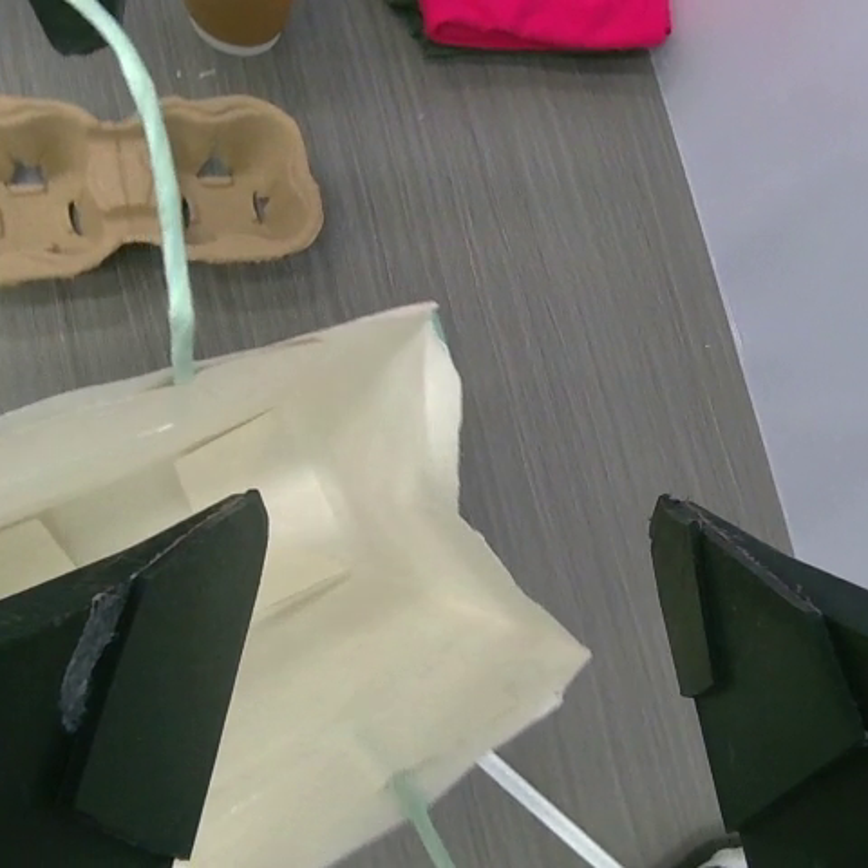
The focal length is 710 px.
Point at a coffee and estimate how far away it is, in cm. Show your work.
Location: (239, 35)
Edge pixels: (196, 28), (283, 28)
Span in the image = 283 − 196 = 87 px
True span ≈ 5.5 cm
Depth = focal length × true span ÷ span in the image = 710 × 5.5 ÷ 87 = 44.9 cm
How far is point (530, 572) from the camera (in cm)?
47.5
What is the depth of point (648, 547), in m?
0.511
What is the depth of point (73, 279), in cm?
40.9
